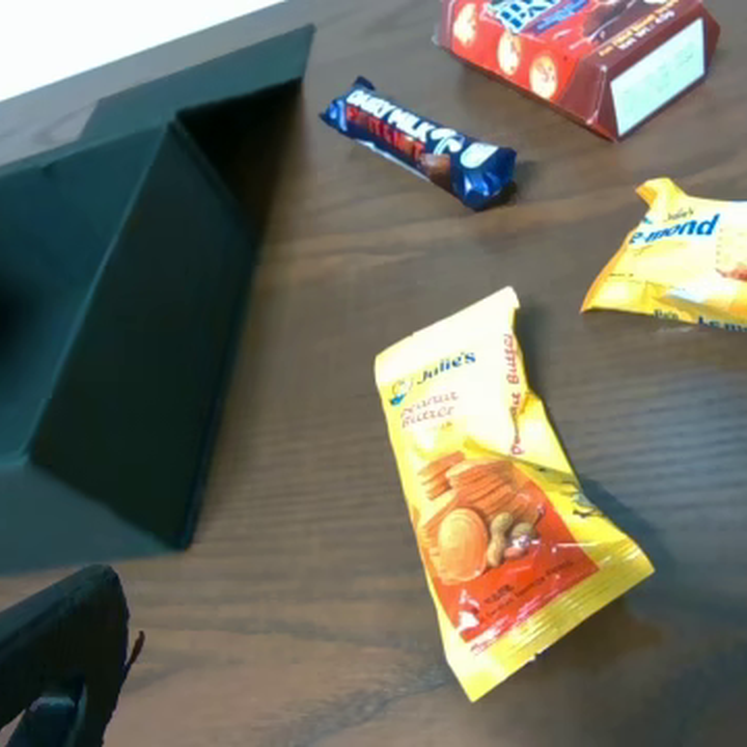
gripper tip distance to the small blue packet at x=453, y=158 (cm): 25.5
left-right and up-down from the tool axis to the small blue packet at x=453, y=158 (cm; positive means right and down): [0.3, -3.1]
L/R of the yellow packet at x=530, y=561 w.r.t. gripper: right
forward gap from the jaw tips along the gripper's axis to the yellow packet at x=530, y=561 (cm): 8.1
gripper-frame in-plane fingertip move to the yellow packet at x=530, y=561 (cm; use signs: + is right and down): [2.4, 5.9]
